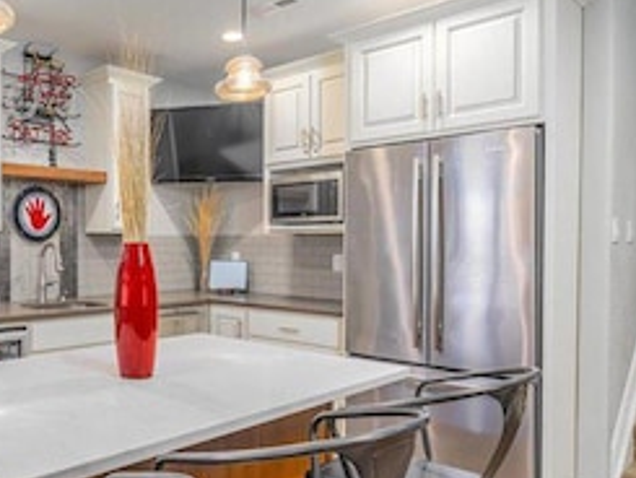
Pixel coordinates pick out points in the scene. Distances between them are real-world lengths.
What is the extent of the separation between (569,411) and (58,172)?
9.81 ft

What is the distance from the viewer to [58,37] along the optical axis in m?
3.71

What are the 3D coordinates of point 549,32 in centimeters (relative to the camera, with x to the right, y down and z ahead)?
(87, -84, 312)

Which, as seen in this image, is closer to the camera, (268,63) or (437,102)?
(437,102)

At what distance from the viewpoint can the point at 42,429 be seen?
44.3 inches

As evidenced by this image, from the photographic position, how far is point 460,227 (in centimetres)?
323

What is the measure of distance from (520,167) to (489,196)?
0.54 ft

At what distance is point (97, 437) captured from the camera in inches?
43.7

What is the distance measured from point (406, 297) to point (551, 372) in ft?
2.20

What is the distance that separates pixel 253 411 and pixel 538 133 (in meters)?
2.14

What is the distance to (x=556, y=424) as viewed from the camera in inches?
125

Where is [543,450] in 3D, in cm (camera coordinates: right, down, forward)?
(89, 92, 307)

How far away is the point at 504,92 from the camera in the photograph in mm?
3191

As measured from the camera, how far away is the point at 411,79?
135 inches

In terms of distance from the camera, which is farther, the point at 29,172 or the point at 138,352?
the point at 29,172

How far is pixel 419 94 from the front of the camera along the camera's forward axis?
339cm

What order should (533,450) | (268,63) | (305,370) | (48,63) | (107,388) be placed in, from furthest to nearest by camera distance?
(268,63) > (48,63) > (533,450) > (305,370) > (107,388)

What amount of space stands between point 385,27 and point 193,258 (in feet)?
7.28

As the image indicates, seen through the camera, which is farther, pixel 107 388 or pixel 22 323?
pixel 22 323

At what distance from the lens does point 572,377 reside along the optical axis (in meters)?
3.31

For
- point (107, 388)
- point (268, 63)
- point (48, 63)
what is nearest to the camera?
point (107, 388)

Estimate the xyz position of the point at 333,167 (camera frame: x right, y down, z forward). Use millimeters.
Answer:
(28, -418, 4085)

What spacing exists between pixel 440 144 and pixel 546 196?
20.0 inches
